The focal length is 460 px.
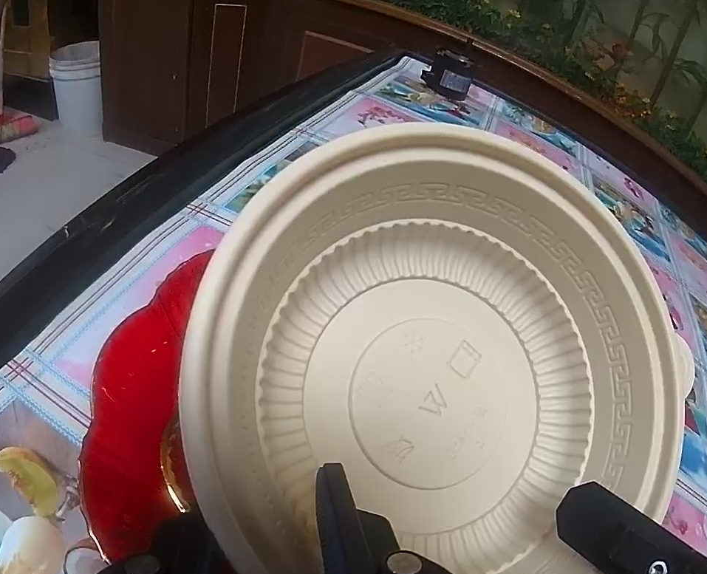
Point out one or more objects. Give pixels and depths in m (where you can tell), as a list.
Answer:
- cream plate (430,386): 0.144 m
- red scalloped glass plate (131,408)

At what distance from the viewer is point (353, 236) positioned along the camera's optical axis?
0.445 ft

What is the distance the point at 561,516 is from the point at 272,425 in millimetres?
87

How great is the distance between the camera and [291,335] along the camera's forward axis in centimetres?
12.8

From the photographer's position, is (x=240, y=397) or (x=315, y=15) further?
(x=315, y=15)

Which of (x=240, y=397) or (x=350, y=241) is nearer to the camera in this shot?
(x=240, y=397)

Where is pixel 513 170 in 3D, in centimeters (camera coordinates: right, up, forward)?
(5.0, 3.7, 13.2)

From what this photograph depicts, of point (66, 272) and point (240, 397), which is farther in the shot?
point (66, 272)

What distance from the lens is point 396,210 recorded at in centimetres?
13.7

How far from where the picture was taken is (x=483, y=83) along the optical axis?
0.674m

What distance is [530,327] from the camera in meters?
0.153

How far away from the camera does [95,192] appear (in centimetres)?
137.5

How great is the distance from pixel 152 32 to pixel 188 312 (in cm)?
152.6

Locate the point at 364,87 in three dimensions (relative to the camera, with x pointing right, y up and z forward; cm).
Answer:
(2.1, 24.0, 51.2)

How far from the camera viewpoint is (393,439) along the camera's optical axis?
0.446 ft

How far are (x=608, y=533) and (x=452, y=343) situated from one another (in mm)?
79

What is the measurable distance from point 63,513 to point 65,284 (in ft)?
0.411

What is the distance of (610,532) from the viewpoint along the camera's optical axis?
0.093m
